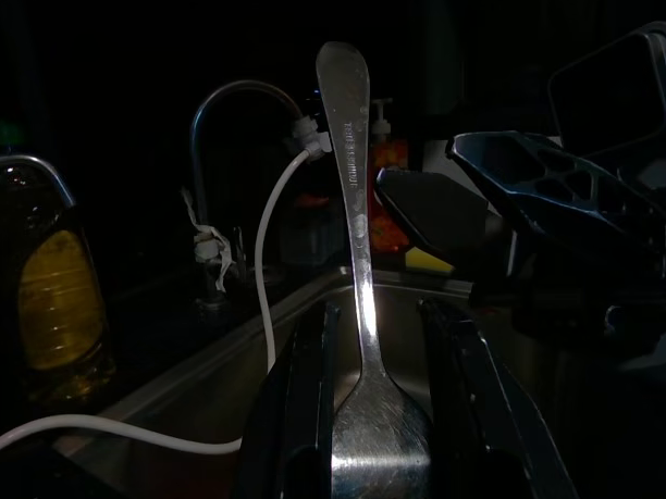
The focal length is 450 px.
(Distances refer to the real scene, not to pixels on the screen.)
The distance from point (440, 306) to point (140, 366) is 46.0 cm.
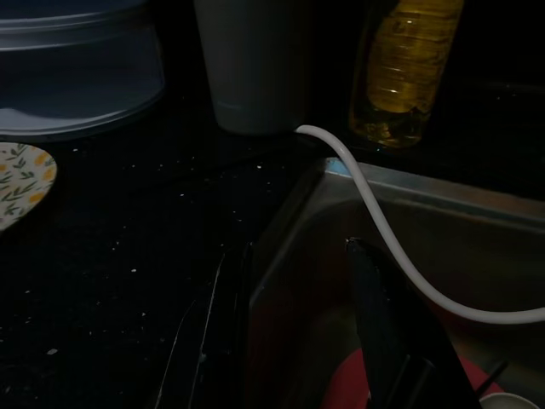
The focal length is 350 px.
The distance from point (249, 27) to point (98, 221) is 20.5 cm.
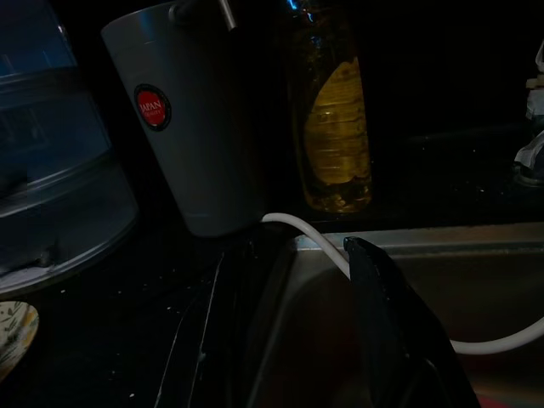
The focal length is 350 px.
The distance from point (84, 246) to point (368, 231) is 33.9 cm.
